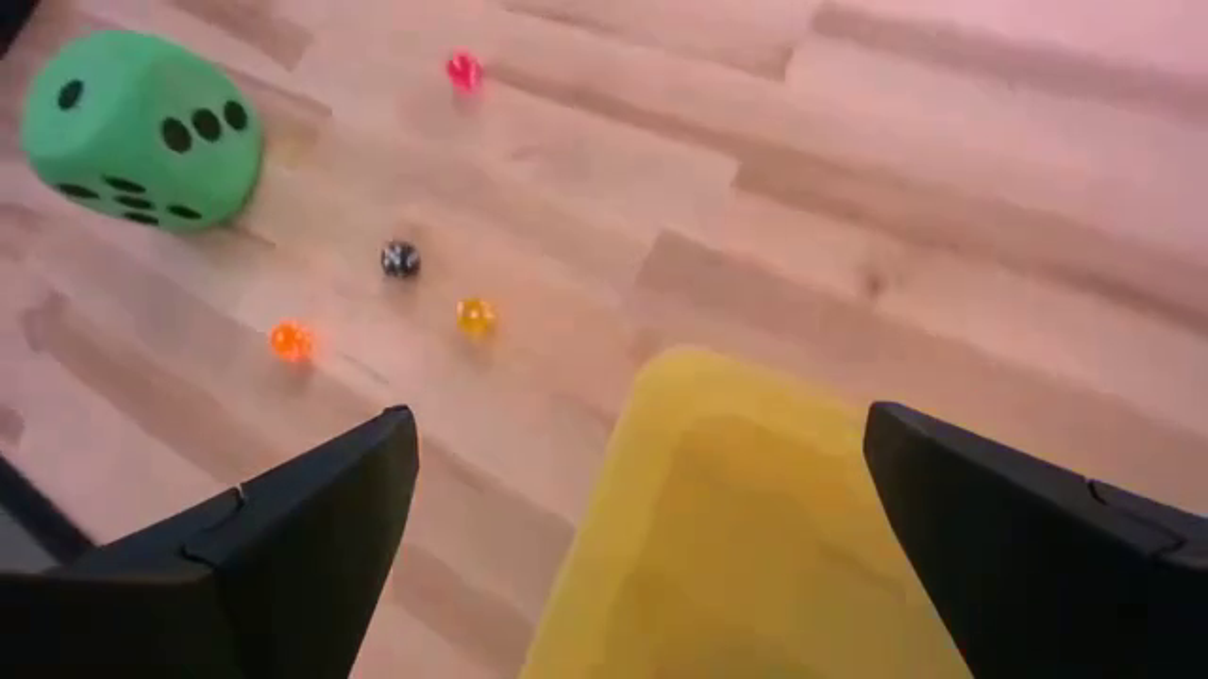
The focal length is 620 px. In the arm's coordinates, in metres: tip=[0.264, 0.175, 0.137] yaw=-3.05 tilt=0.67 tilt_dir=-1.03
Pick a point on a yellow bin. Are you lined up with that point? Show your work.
Yellow bin: pixel (737, 578)
Spot straight below the gripper: (748, 462)
Offset right in the picture ≈ -0.007 m
Offset up in the picture ≈ -0.045 m
Picture right, in the arm's axes = (cos(yaw), sin(yaw)) = (cos(-3.05), sin(-3.05)) = (-0.996, -0.091)
Picture up, in the arm's axes = (-sin(yaw), cos(yaw)) = (0.091, -0.996)
Move = offset right · picture right + offset up · picture up = -0.007 · (-0.996, -0.091) + (-0.045) · (0.091, -0.996) = (0.003, 0.045) m
Target = tip + move = (0.264, 0.175) + (0.003, 0.045) = (0.267, 0.220) m
Length of the move = √(0.003² + 0.045²) = 0.045 m
Lined up (within 0.02 m)? 0.045 ≥ 0.02, so no
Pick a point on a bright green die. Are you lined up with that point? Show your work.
Bright green die: pixel (140, 123)
Spot straight below the gripper: (748, 462)
Offset right in the picture ≈ -0.275 m
Offset up in the picture ≈ 0.160 m
Picture right, in the arm's axes = (cos(yaw), sin(yaw)) = (cos(-3.05), sin(-3.05)) = (-0.996, -0.091)
Picture up, in the arm's axes = (-sin(yaw), cos(yaw)) = (0.091, -0.996)
Move = offset right · picture right + offset up · picture up = -0.275 · (-0.996, -0.091) + 0.160 · (0.091, -0.996) = (0.288, -0.134) m
Target = tip + move = (0.264, 0.175) + (0.288, -0.134) = (0.552, 0.041) m
Length of the move = √(0.288² + (-0.134)²) = 0.318 m
Lined up (within 0.02 m)? 0.318 ≥ 0.02, so no
